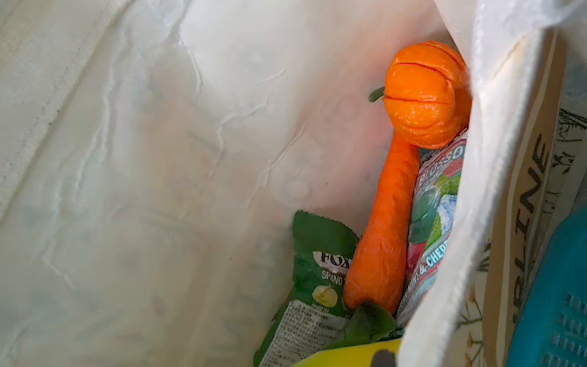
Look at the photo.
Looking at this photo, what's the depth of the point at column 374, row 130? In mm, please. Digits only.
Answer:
297
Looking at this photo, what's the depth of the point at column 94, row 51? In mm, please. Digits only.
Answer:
200
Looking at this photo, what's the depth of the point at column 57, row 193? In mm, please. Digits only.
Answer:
212
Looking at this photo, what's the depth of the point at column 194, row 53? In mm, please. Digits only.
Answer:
224
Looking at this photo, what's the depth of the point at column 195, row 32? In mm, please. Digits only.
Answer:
216
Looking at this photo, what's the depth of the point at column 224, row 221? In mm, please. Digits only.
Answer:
284
